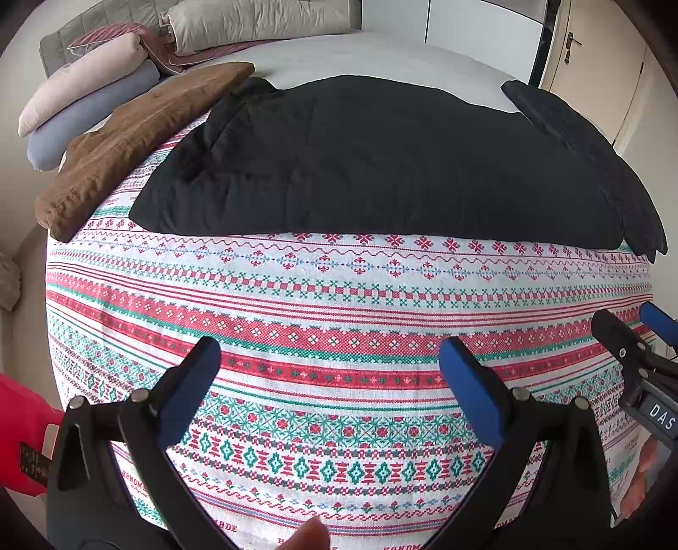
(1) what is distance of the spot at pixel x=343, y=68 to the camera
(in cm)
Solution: 52.6 centimetres
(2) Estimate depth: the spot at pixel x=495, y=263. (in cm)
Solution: 19.9 centimetres
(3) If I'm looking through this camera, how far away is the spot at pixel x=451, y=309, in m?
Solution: 0.183 metres
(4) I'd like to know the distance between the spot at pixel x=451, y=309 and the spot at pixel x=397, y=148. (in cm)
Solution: 19.3 centimetres
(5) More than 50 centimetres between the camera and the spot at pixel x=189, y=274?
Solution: No
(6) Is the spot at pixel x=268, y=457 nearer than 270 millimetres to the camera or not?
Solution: Yes
